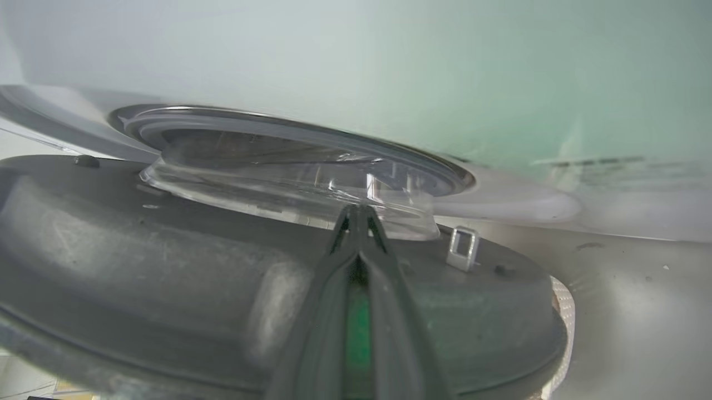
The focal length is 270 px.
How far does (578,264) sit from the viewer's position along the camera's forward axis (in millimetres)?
481

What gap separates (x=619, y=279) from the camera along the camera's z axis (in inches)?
17.00

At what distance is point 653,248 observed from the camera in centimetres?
40.4

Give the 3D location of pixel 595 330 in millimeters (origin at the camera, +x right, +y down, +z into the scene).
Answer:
(412, 227, 445)

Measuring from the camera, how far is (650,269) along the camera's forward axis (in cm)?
40.4

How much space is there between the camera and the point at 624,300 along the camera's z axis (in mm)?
422

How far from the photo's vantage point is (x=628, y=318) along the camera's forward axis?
1.362ft

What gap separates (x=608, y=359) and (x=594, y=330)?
4.6 cm

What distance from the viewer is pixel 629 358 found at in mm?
404

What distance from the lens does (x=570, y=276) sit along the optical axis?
1.596 feet

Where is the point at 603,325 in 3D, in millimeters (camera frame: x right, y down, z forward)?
(420, 215, 439)

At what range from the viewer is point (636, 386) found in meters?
0.390

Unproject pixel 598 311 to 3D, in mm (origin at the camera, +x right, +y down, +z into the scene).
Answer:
(417, 195, 447)
